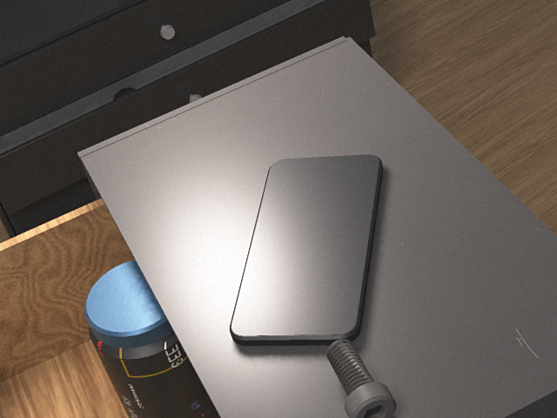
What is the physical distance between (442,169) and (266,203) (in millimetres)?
114

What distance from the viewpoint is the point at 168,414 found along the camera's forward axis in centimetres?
73.8

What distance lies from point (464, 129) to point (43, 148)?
1.09 m

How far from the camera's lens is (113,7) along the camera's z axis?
2092mm

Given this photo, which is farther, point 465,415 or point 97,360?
point 97,360

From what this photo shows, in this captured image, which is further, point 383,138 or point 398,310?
point 383,138

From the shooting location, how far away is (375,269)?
2.175 feet

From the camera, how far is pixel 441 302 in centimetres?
63.3

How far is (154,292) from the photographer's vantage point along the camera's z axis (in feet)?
2.25

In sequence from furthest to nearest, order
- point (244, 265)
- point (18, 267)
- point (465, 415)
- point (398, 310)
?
point (18, 267) > point (244, 265) > point (398, 310) > point (465, 415)

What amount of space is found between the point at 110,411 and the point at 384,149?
284 mm

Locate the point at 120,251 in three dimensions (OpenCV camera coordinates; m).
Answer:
(-0.120, 0.032, 0.850)

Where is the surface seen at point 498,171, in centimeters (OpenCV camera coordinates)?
(50.7, -8.7, 259.1)

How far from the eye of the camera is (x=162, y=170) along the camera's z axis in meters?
0.78

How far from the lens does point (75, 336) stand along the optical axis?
87.9cm

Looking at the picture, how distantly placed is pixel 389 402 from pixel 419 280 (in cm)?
10.2

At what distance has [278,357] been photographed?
62.8 centimetres
